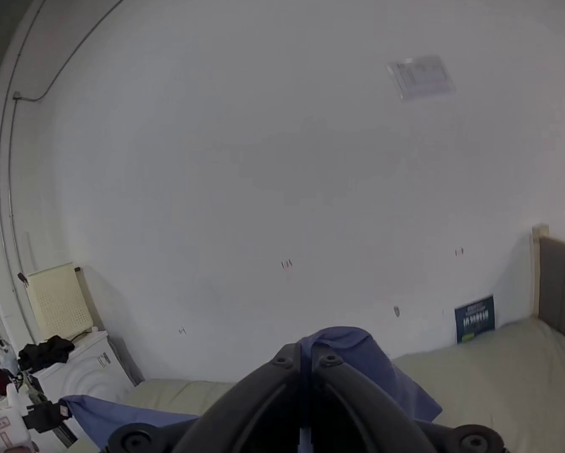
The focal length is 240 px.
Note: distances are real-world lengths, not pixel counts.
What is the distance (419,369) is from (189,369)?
3.685 ft

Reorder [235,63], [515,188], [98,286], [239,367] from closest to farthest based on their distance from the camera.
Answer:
[515,188]
[235,63]
[239,367]
[98,286]

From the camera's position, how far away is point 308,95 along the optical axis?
0.78m

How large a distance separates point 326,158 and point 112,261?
1.27m

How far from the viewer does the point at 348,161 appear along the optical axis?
763 millimetres

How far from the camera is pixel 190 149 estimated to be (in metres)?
0.93

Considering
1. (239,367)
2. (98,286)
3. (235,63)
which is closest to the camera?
(235,63)

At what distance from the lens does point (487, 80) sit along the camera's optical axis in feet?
1.85

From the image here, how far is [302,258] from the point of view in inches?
33.15

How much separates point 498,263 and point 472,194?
0.28 metres

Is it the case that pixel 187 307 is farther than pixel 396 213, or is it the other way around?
pixel 187 307

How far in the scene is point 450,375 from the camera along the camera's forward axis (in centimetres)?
52.4

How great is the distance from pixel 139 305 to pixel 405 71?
64.20 inches

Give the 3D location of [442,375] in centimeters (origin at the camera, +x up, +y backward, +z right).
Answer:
(-47.2, -54.5, 50.4)

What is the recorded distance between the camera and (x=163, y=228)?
1.01 metres

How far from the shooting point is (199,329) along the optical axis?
3.347 feet

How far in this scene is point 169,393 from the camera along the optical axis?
928mm

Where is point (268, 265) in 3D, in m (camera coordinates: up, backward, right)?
(-0.146, -0.882, -0.054)

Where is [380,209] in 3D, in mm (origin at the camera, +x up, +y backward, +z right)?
(60, -750, 324)

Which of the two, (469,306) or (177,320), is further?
(177,320)

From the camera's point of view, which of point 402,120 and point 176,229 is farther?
point 176,229

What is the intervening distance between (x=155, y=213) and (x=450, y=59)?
4.534 ft

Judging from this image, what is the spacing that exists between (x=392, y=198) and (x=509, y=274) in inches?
22.58
